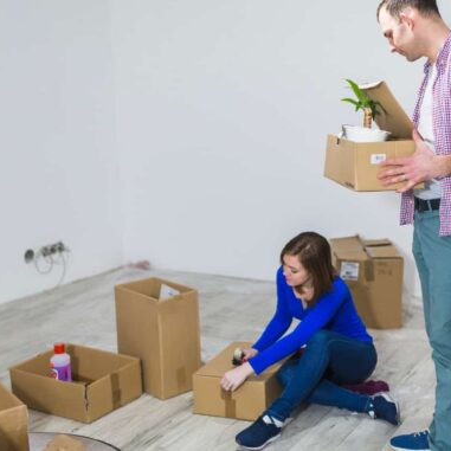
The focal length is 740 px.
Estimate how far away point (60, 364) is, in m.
2.541
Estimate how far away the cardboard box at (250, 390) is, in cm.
243.9
